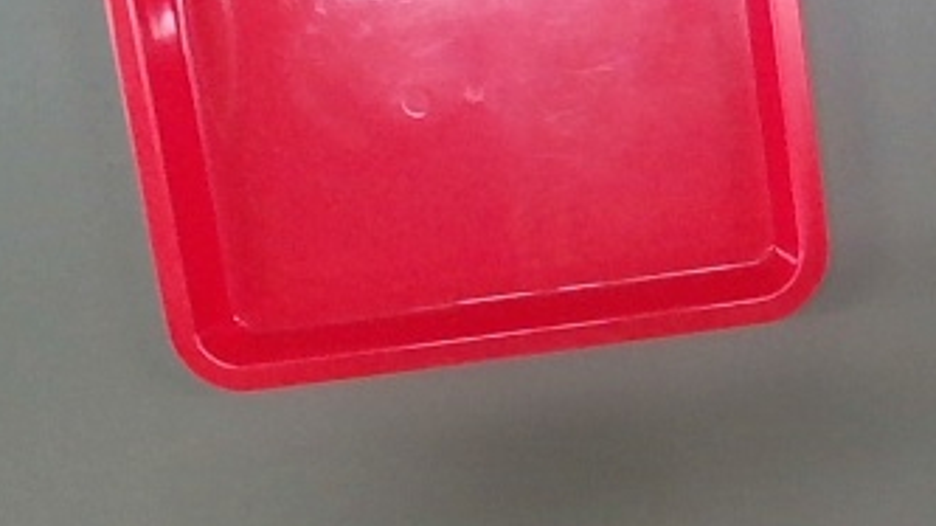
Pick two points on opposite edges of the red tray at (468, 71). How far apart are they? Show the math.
Actual size ≈ 32.9 cm
Edge pixels: (132, 131), (801, 42)
Size in pixels = √((801 - 132)² + (131 - 42)²) = 675 px
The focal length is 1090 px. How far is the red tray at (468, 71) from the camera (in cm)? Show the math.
Depth = focal length × actual size / size in pixels = 1090 × 32.9 / 675 = 53.1 cm
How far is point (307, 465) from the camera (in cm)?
57.8
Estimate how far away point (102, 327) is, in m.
0.568
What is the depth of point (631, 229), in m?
0.564
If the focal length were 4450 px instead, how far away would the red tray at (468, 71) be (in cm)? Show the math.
Depth = focal length × actual size / size in pixels = 4450 × 32.9 / 675 = 216.9 cm
